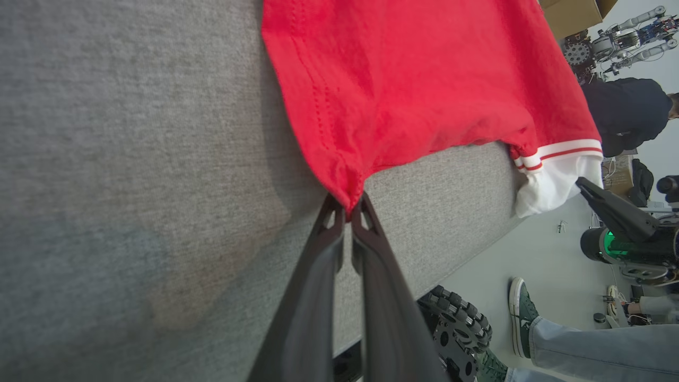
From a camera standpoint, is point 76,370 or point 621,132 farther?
point 621,132

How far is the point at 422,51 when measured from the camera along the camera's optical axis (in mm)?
154

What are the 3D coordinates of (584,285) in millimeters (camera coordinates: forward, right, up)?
(1367, 1349, -569)

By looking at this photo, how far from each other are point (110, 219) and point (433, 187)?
0.147 meters

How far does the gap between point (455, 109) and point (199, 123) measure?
14.3 cm

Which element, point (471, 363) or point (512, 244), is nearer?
point (471, 363)

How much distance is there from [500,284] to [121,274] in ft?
3.166

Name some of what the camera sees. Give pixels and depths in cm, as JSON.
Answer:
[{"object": "black treaded wheel", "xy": [459, 329], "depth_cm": 41.0}]

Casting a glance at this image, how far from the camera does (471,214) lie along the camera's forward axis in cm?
18.9

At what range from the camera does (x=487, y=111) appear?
7.11 inches

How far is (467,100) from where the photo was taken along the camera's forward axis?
176 mm

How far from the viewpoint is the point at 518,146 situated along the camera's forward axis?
0.226 metres

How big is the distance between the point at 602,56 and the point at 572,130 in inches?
98.96

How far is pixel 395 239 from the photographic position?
0.137 m

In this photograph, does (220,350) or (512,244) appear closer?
(220,350)

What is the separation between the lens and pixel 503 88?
21.6cm

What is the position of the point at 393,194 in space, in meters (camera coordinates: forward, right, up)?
(0.134, 0.028, -0.006)

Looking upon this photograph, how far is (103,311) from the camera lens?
65 mm
